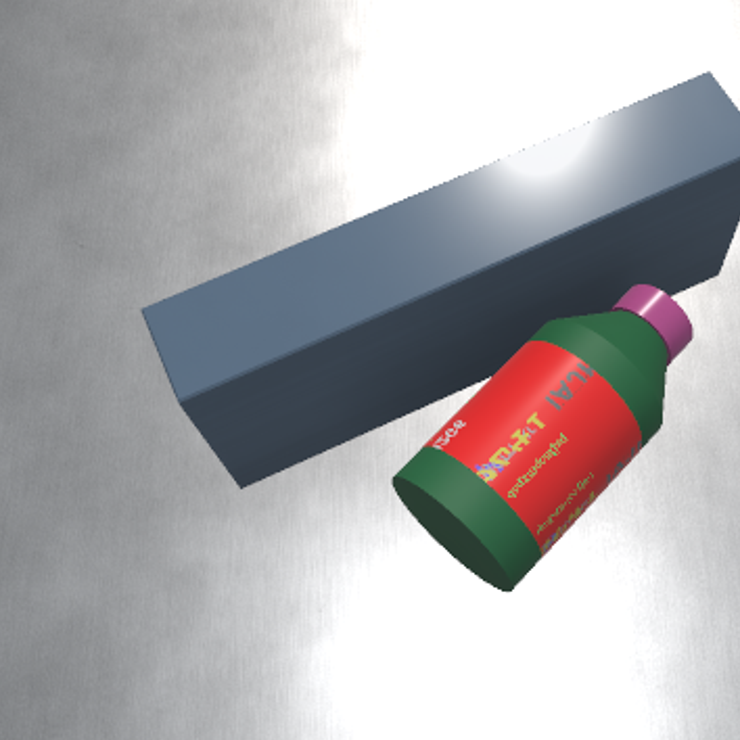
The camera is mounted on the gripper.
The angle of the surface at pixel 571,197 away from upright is 90°.
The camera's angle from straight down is 28°.
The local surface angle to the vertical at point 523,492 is 61°.
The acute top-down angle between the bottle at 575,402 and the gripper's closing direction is 49°.
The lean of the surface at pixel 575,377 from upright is 89°.
